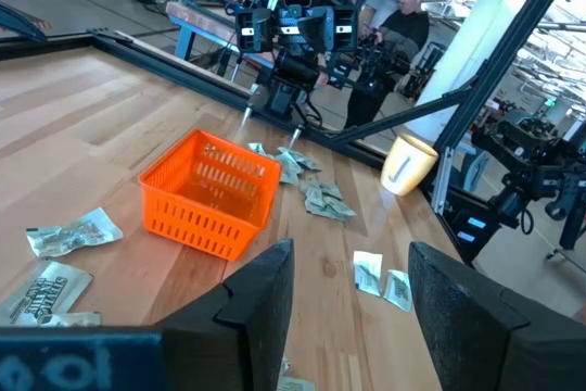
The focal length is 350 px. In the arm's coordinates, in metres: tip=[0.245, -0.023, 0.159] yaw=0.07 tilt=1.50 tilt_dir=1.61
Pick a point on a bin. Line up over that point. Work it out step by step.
Bin: pixel (211, 192)
Going straight down, the gripper lands: below the image
Offset right in the image: about -0.093 m
Offset up in the image: about 0.294 m
Image right, in the arm's axes = (cos(yaw), sin(yaw)) = (cos(0.07), sin(0.07)) = (0.998, 0.070)
Image up, in the arm's axes = (-sin(yaw), cos(yaw)) = (-0.070, 0.998)
Move = offset right * image right + offset up * image up = -0.093 * (0.998, 0.070) + 0.294 * (-0.070, 0.998) = (-0.113, 0.287) m
Goal = tip + move = (0.245, -0.023) + (-0.113, 0.287) = (0.132, 0.264) m
Distance to move = sqrt((-0.113)^2 + 0.287^2) = 0.308 m
Lined up already (within 0.02 m)? 0.308 >= 0.02, so no
